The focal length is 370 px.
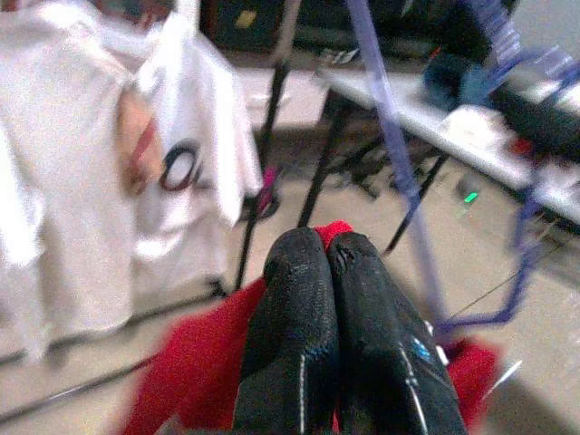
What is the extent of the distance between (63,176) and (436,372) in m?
0.582

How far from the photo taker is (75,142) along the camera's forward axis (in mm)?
497

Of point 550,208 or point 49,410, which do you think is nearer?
point 550,208

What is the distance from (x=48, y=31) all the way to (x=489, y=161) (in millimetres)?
652

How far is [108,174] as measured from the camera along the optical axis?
521mm

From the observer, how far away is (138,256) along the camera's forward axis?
2.241 feet

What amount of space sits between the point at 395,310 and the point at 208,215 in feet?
2.044

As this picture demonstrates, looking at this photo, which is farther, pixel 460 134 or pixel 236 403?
pixel 460 134

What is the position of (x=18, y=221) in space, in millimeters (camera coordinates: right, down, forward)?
(-339, 6, 454)

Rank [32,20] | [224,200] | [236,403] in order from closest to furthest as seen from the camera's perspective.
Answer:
[236,403] < [32,20] < [224,200]

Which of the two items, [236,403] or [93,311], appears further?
[93,311]

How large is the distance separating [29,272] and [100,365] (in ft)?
1.527

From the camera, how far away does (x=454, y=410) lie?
58mm

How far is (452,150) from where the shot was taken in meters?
0.637

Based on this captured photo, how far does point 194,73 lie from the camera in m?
0.541

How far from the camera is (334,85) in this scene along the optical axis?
0.818 metres

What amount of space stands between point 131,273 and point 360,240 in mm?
715

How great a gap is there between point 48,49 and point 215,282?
79.0cm

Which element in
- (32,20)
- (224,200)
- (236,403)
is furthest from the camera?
(224,200)

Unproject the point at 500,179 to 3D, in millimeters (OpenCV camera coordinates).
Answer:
(329, -58, 583)

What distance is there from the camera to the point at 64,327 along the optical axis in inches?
27.14

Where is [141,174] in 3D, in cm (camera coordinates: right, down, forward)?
(-20.7, -5.8, 50.6)

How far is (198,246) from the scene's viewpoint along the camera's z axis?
2.447ft
